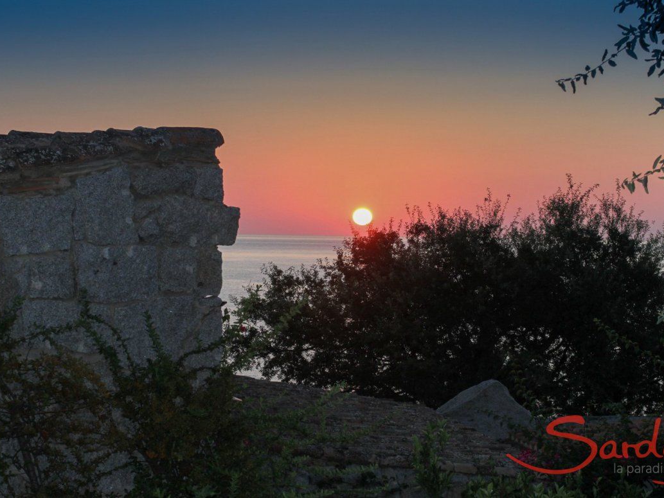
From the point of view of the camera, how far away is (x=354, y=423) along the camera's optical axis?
6081mm

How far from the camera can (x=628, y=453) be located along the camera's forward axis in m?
4.96

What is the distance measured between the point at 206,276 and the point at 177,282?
8.7 inches

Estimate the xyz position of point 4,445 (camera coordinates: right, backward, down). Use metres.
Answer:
(-1.88, -4.29, 1.13)

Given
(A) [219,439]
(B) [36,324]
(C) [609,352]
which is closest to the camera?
(A) [219,439]

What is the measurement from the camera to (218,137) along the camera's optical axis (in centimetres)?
464

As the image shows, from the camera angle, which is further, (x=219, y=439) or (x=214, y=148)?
(x=214, y=148)

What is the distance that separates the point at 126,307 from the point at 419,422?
338cm

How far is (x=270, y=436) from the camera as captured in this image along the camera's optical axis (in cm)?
390

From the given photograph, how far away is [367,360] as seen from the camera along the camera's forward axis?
1271 cm

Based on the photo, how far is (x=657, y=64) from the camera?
5202mm

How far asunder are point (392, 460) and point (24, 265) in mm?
2510

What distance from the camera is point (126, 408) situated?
3.46 meters

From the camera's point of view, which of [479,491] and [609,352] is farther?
[609,352]

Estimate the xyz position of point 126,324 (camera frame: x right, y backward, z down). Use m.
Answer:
(-1.16, -4.21, 0.42)

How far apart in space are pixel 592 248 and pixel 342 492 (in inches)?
373

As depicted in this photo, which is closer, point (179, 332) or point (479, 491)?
point (479, 491)

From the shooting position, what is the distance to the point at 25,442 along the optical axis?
3.73 meters

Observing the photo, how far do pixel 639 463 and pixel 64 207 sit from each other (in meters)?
3.97

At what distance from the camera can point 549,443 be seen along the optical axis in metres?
5.17

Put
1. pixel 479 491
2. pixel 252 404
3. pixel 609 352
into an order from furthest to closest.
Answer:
pixel 609 352 → pixel 252 404 → pixel 479 491

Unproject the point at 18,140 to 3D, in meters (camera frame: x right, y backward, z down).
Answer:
(-1.80, -4.31, -0.63)

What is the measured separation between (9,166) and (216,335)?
1.54 m
